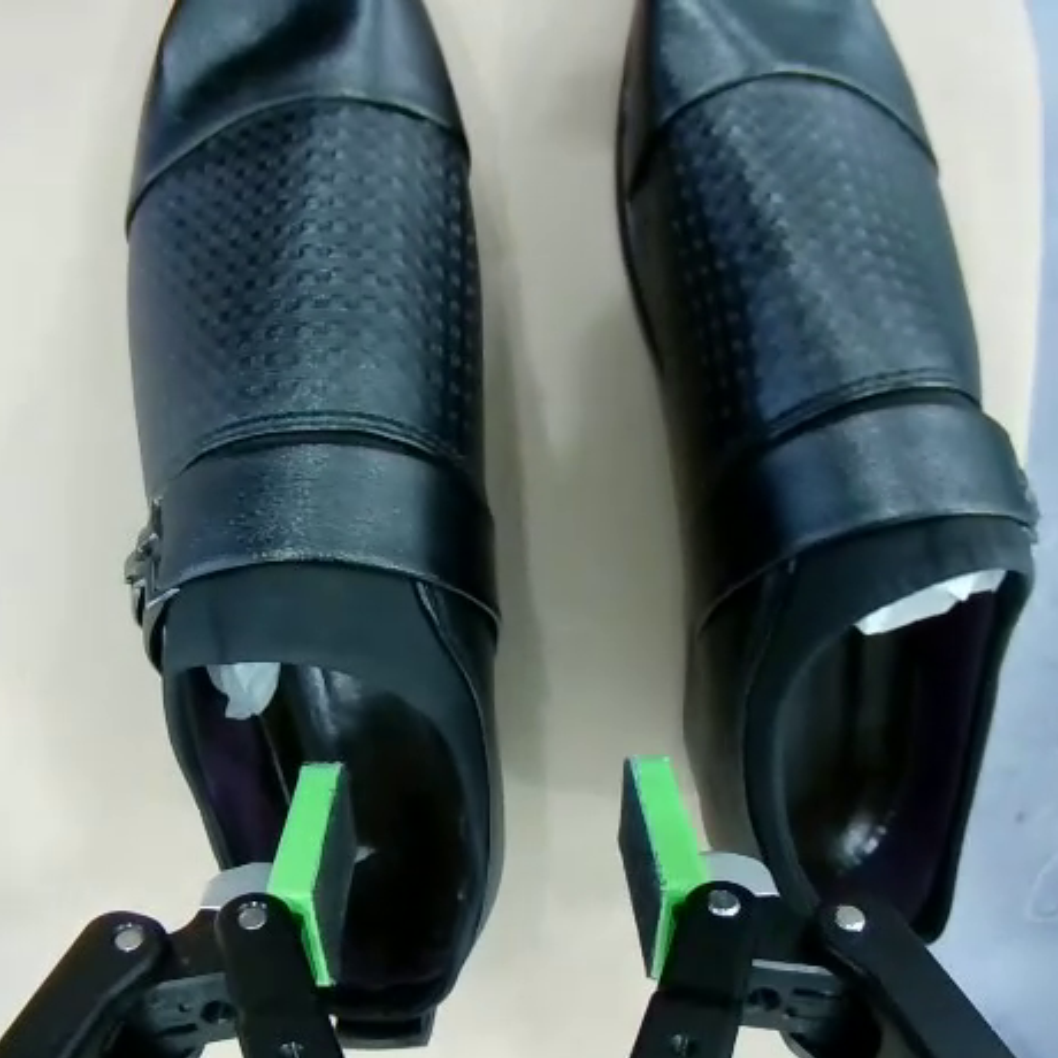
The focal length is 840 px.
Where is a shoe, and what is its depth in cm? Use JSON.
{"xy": [316, 576], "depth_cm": 13.9}
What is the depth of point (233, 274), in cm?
15.3
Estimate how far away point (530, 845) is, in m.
0.272
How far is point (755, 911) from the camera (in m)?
0.095
